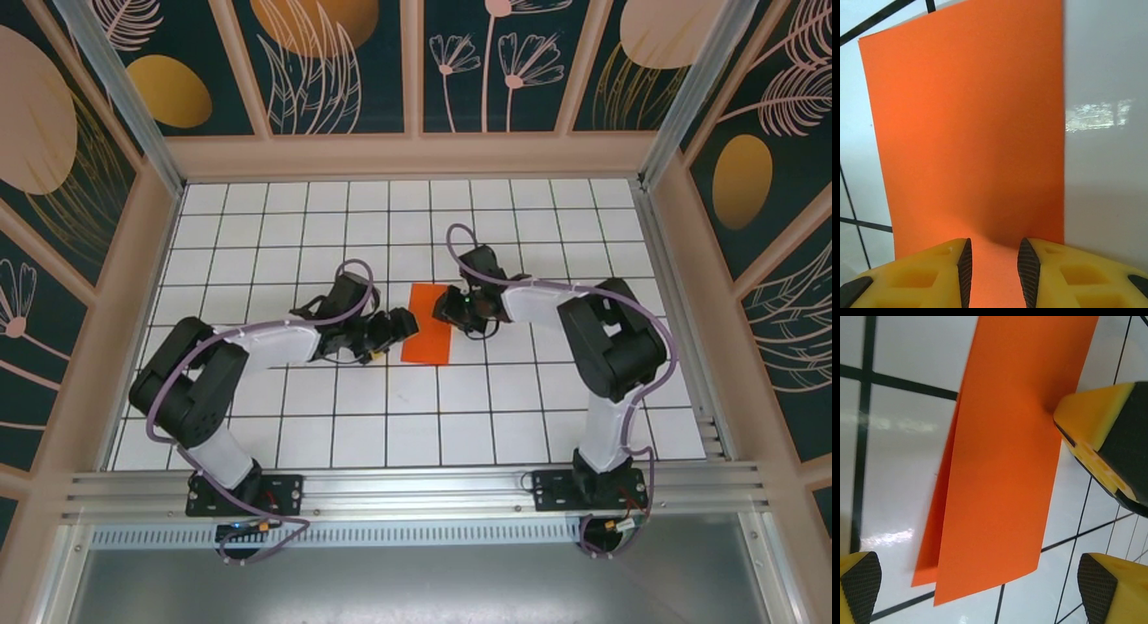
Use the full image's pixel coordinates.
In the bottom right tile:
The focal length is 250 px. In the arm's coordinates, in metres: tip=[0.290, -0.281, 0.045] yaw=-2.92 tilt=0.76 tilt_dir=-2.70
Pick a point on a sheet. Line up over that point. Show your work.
Sheet: pixel (1005, 444)
Where the gripper would land: (926, 527)
Gap right in the picture: about 0.052 m
Gap up in the picture: about 0.032 m
Picture right, in the arm's axes = (cos(yaw), sin(yaw)) = (cos(-2.92), sin(-2.92)) = (-0.976, -0.220)
Picture up, in the arm's axes = (-sin(yaw), cos(yaw)) = (0.220, -0.976)
Move = gap right * picture right + gap up * picture up = 0.052 * (-0.976, -0.220) + 0.032 * (0.220, -0.976) = (-0.044, -0.043) m
Goal = tip + move = (0.290, -0.281) + (-0.044, -0.043) = (0.246, -0.324) m
Length of the move = sqrt((-0.044)^2 + (-0.043)^2) = 0.062 m
Lined up already (within 0.02 m)? 0.062 >= 0.02, so no
